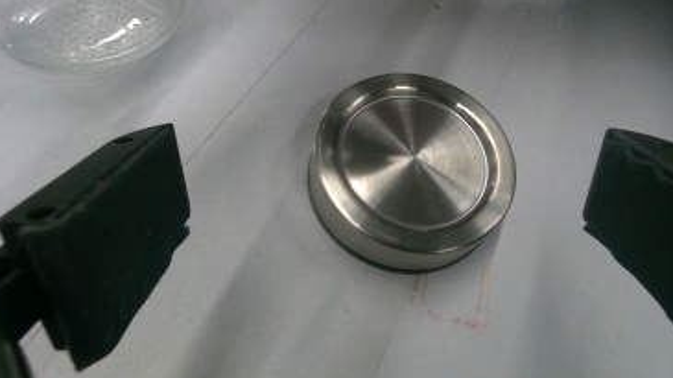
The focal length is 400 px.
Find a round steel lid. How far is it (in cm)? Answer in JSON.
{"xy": [413, 172], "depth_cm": 13.6}
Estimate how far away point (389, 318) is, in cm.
13.0
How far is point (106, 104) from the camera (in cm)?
15.3
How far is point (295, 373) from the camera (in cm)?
11.9
